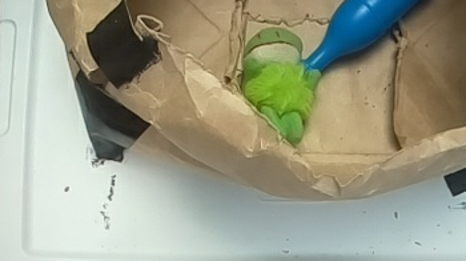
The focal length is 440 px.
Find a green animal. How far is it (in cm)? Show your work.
Position in the image: (278, 76)
Edge pixels: (248, 43), (311, 108)
Size in the image = √((311 − 248)² + (108 − 43)²) = 91 px
Real size ≈ 5.6 cm
Distance from the camera = focal length × real size / size in the image = 440 × 5.6 / 91 = 27.1 cm
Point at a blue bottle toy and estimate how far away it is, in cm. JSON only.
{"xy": [376, 0], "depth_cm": 26.8}
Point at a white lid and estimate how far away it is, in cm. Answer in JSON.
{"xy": [289, 236], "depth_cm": 28.9}
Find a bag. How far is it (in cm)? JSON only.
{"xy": [221, 139], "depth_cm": 17.5}
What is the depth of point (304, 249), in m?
0.288
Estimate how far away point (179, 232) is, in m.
0.293
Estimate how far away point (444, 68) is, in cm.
29.5
